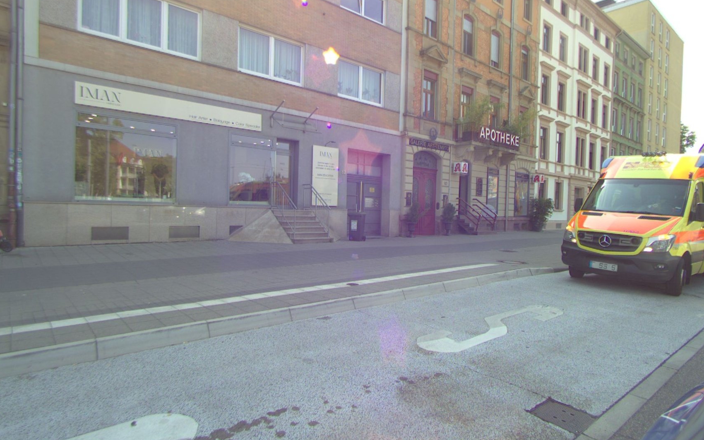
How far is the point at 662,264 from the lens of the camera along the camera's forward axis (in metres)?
7.23

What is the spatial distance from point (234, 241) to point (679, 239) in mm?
10887

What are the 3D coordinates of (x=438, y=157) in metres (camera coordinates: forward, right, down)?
(20.58, 4.31, -3.00)

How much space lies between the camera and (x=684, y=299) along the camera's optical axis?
7.07 meters

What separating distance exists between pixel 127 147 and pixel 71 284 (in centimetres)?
1193

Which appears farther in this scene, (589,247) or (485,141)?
(485,141)

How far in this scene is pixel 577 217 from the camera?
857 cm

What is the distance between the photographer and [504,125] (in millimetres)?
22423

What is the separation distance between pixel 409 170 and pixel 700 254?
1182cm

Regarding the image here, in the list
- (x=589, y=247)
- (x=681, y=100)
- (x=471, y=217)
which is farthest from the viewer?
(x=681, y=100)

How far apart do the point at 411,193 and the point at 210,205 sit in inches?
368

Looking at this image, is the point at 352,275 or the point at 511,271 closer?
the point at 352,275

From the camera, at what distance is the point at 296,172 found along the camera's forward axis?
15.2 m

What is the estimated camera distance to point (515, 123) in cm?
2293

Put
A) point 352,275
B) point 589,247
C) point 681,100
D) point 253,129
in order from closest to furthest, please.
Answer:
point 352,275 → point 589,247 → point 253,129 → point 681,100

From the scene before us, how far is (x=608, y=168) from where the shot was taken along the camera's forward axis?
932cm

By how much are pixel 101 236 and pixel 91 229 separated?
30cm

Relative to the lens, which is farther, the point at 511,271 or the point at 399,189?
the point at 399,189

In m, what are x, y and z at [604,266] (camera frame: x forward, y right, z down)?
(7.70, 4.67, 0.83)

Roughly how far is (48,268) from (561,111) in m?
31.0

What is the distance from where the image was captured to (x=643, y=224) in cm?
751

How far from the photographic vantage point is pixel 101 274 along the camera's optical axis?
7.03 m

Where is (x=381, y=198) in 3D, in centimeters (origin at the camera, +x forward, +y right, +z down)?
(1870, 134, -96)
